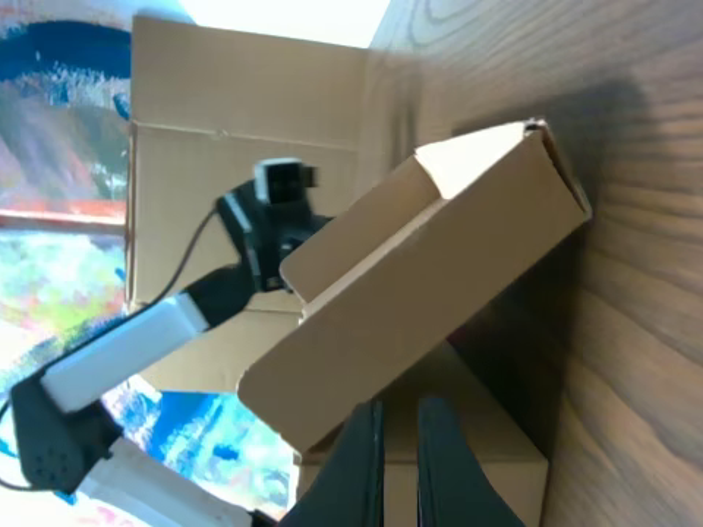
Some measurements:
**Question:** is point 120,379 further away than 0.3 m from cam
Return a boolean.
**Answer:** True

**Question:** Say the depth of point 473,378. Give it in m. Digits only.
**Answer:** 0.260

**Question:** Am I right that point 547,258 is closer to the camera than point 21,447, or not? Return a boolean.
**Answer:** True

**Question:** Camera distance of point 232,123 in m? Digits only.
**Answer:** 1.036

